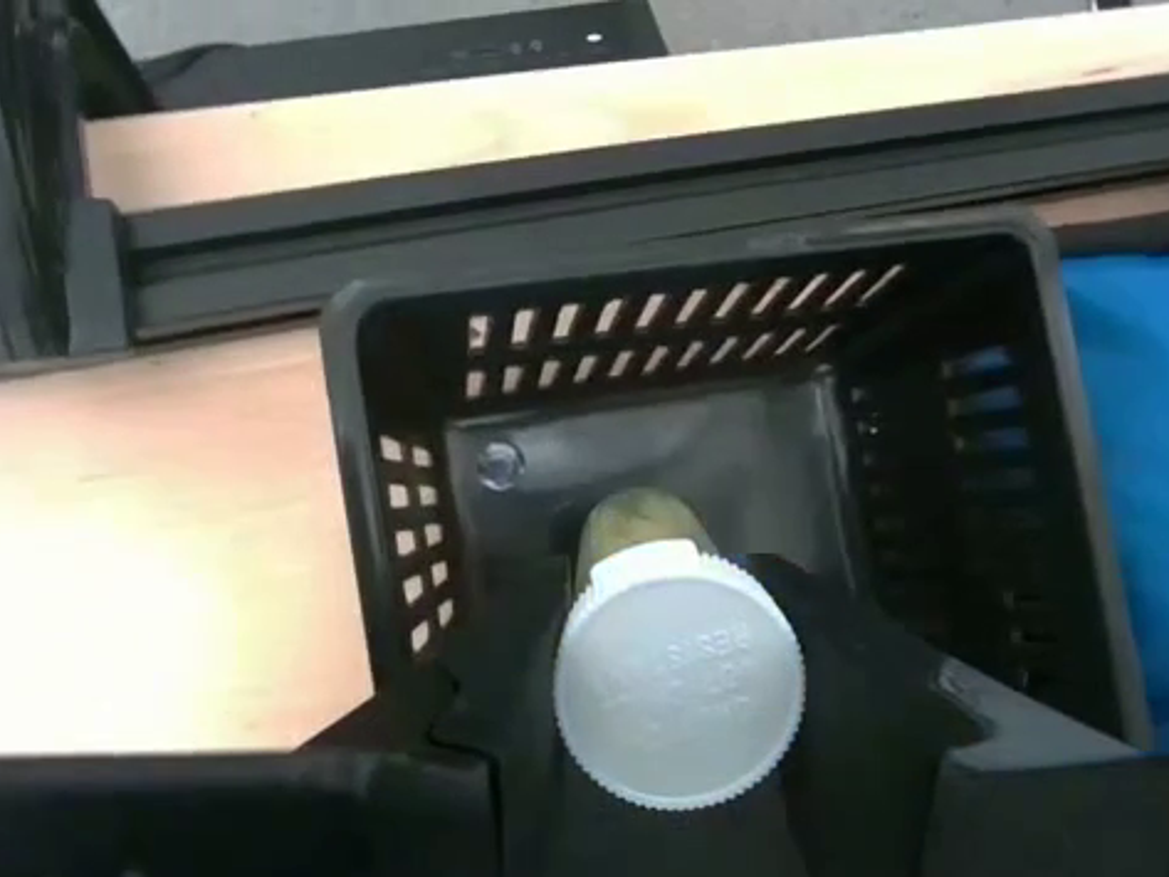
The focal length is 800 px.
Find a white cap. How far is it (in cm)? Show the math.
Position in the image: (678, 658)
Edges: (620, 797), (735, 567)
Size in pixels = √((735 − 620)² + (797 − 567)²) = 257 px
Actual size ≈ 2.7 cm
Distance from the camera = focal length × actual size / size in pixels = 800 × 2.7 / 257 = 8.4 cm
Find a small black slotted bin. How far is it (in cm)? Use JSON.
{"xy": [816, 381], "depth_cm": 16.4}
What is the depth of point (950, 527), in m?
0.141
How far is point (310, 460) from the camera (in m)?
0.148
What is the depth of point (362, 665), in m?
0.147
